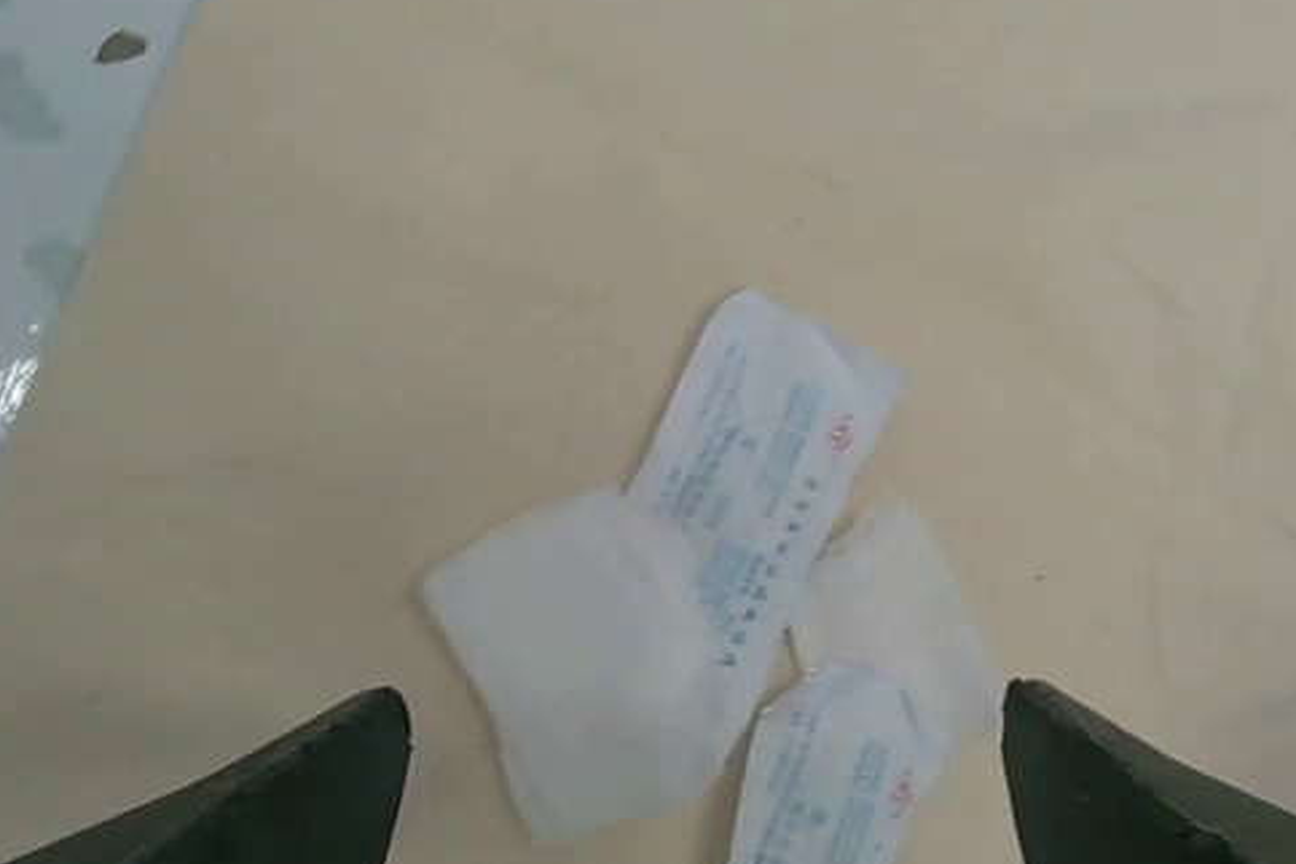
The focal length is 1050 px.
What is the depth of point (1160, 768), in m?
0.11
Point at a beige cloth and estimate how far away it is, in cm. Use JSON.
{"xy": [1195, 175], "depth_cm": 33.3}
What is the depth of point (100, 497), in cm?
20.9
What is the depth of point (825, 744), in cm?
25.7
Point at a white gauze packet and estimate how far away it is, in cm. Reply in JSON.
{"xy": [613, 623], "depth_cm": 23.4}
